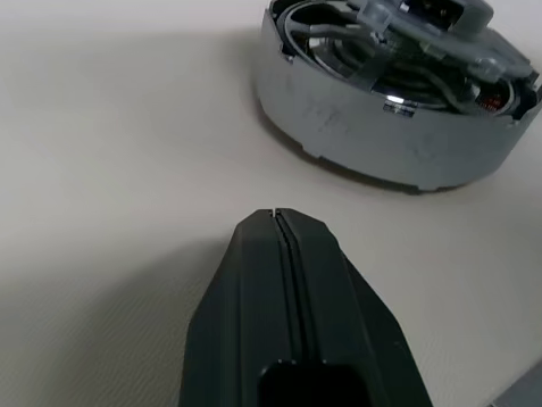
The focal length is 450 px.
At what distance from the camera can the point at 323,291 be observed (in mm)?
65

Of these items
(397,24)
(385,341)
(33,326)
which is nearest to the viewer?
(385,341)

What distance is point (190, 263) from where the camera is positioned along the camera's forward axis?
0.346ft

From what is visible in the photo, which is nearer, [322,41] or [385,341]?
[385,341]

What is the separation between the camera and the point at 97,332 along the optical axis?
8.9 centimetres

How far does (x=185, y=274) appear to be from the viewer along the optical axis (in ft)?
0.34

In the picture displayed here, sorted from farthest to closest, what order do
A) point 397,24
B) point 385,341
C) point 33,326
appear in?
point 397,24 → point 33,326 → point 385,341

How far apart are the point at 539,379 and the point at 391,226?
0.05 meters

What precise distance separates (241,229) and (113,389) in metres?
0.04

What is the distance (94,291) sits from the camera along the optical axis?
96 millimetres

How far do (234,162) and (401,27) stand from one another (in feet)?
0.20

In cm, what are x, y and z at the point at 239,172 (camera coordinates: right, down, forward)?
(-1.0, -1.0, 13.8)

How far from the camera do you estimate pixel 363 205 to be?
0.14 m

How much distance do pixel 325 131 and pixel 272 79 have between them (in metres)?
0.03

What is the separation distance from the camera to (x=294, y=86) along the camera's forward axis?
0.438 feet

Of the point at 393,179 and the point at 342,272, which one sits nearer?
the point at 342,272

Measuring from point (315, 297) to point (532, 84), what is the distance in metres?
0.13

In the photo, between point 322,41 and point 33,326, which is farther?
point 322,41

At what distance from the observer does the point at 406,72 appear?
13.2 cm

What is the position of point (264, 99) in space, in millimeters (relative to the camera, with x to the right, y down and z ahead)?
(-3, -34, 147)

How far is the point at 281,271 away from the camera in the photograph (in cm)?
6.8

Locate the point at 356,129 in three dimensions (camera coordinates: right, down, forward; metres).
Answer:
(0.024, -0.022, 0.131)
